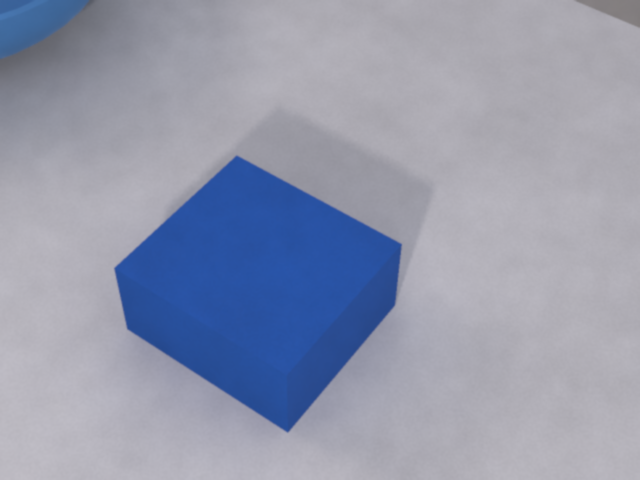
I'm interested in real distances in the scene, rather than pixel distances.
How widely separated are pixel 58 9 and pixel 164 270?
12.2 cm

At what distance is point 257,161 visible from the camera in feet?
1.215

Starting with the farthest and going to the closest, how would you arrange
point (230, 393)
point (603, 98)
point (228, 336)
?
point (603, 98) > point (230, 393) > point (228, 336)

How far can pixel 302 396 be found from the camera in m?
0.297

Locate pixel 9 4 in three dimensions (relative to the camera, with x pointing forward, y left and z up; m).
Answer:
(0.419, 0.121, 0.092)

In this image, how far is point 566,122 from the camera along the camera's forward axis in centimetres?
38.5

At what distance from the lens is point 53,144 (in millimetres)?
375

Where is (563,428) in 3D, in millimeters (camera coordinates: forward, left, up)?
(303, -69, -53)

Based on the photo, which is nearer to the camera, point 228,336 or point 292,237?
point 228,336

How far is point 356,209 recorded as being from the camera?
1.170 ft

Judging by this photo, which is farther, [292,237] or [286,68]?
[286,68]

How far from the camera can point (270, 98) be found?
0.391 m

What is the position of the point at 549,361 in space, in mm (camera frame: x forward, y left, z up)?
(318, -68, -36)

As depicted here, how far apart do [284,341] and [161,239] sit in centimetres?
5.1

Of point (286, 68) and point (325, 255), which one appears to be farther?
point (286, 68)

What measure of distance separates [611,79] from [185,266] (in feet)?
0.622

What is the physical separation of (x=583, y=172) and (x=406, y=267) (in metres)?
0.076

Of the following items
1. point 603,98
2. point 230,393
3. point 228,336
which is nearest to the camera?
point 228,336

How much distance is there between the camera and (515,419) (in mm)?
305

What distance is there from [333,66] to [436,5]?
0.184 feet

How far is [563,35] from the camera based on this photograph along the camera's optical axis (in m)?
0.417

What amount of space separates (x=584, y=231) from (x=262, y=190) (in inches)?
4.30

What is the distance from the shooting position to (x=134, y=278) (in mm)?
299
